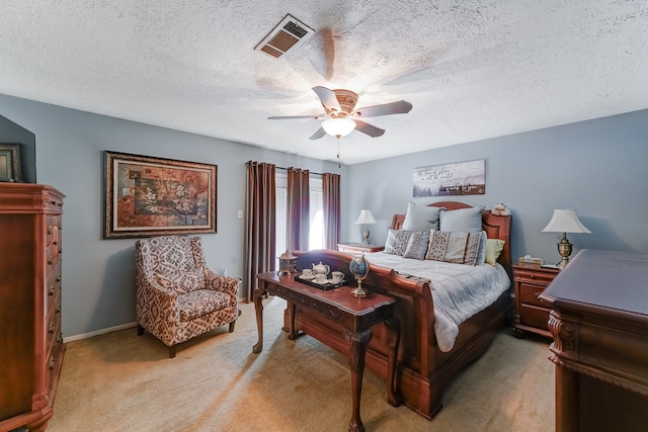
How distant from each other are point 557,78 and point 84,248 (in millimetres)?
4609

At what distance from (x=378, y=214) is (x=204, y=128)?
324cm

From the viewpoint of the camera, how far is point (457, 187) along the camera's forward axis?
13.1 feet

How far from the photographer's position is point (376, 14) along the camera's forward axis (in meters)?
1.46

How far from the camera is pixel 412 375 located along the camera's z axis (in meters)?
1.86

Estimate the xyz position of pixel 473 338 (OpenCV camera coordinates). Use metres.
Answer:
(1.32, 1.09, 2.39)

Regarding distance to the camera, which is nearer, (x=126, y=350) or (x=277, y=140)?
(x=126, y=350)

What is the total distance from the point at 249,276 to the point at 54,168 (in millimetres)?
2465

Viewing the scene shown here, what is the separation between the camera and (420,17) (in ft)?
4.85

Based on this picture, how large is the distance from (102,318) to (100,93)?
231cm

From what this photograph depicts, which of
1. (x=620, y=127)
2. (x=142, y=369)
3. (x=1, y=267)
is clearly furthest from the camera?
(x=620, y=127)

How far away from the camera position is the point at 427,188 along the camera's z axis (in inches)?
170

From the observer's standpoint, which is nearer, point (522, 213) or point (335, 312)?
point (335, 312)

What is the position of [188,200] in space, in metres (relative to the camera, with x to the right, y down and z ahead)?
(-1.76, -0.20, 3.51)

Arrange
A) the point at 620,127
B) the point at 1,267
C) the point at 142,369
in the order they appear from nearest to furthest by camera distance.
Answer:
the point at 1,267
the point at 142,369
the point at 620,127

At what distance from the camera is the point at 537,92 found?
2.34m

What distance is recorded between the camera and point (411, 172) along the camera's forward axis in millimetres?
4562

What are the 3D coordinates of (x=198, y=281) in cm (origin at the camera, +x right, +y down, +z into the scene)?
(-145, 76, 312)

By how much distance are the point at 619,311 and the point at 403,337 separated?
1.37 m

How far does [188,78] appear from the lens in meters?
2.14

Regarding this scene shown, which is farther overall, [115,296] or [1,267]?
[115,296]

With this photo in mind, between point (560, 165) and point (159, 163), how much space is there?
15.6ft

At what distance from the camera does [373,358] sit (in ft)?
7.03
